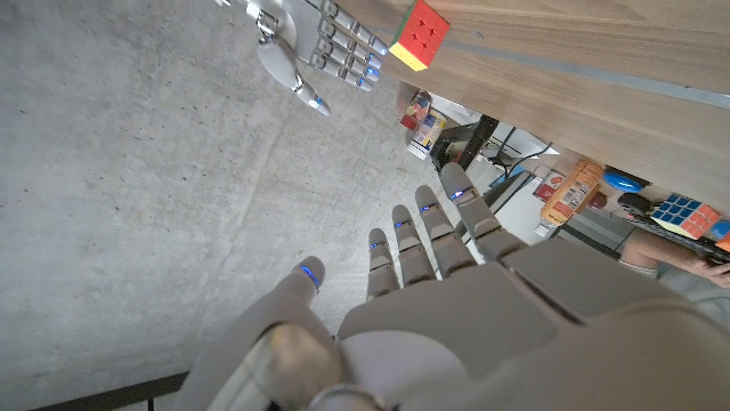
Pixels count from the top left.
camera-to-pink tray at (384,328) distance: Can't see any pink tray.
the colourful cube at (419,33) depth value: 340 mm.
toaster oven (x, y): Not in frame.
